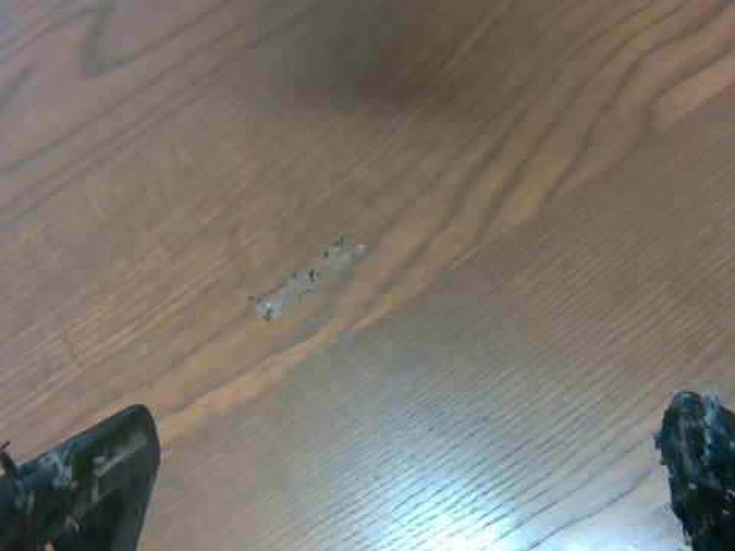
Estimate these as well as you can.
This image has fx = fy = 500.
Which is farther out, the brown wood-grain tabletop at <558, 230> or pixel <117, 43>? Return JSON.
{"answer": "pixel <117, 43>"}
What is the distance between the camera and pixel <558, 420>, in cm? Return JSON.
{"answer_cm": 28.8}
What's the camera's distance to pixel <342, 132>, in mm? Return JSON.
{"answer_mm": 323}
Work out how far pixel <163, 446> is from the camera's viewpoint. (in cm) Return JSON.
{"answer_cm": 33.7}
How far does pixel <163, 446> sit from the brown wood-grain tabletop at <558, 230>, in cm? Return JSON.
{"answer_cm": 29.0}
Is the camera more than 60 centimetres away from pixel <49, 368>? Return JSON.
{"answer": false}
